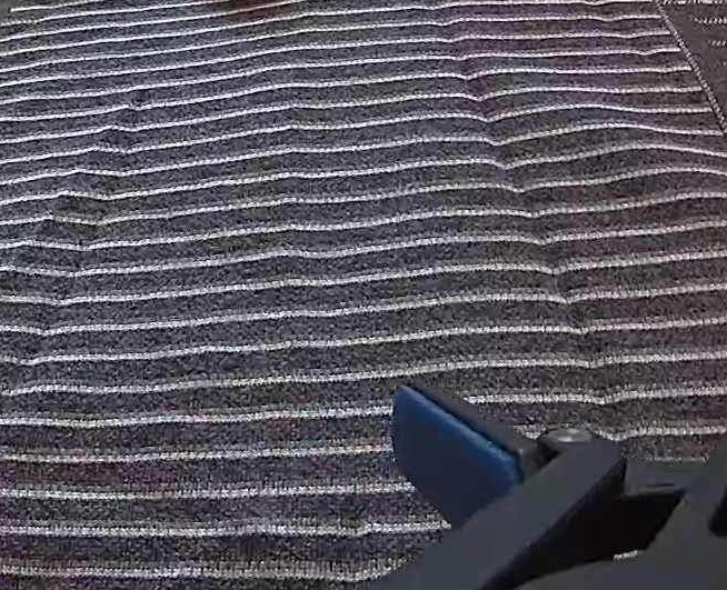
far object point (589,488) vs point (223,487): point (223,487)
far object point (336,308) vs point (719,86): point (719,86)
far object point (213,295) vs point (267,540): point (213,295)
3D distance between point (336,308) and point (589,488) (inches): 5.1
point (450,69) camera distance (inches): 10.6
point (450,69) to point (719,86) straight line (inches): 3.7
